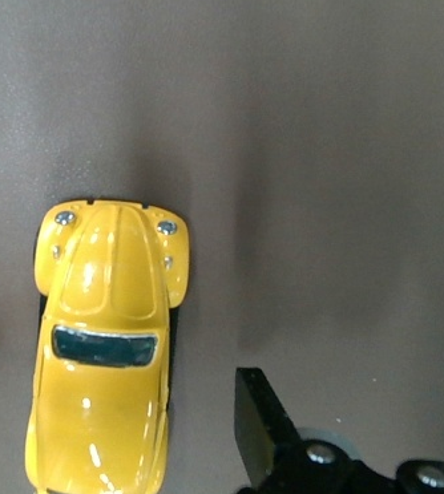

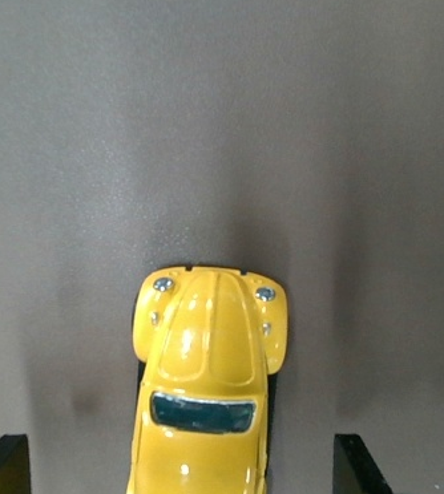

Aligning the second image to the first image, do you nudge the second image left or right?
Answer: left
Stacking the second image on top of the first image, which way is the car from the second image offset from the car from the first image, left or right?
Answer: right
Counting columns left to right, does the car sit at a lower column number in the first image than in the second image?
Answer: yes
